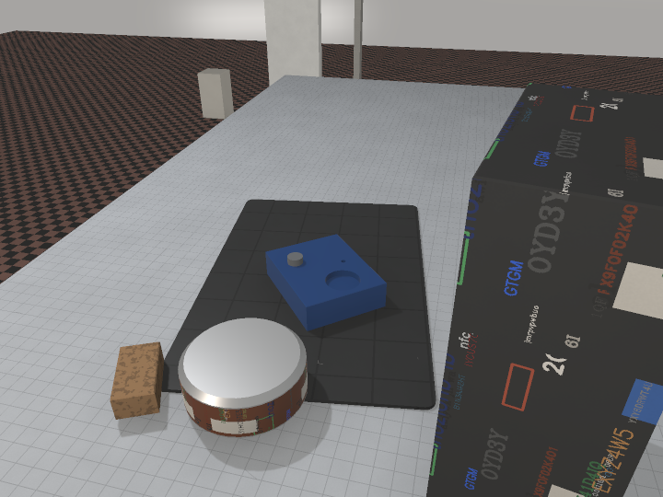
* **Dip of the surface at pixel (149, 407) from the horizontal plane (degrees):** 90°
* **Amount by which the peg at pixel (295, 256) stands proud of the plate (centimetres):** 0.6 cm
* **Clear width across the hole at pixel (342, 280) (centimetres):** 3.0 cm
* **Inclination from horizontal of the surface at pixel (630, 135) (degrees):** 0°
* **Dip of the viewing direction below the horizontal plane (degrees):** 31°
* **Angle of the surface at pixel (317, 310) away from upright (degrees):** 0°
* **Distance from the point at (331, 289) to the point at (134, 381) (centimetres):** 16.3 cm
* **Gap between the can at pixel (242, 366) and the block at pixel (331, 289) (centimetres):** 3.3 cm
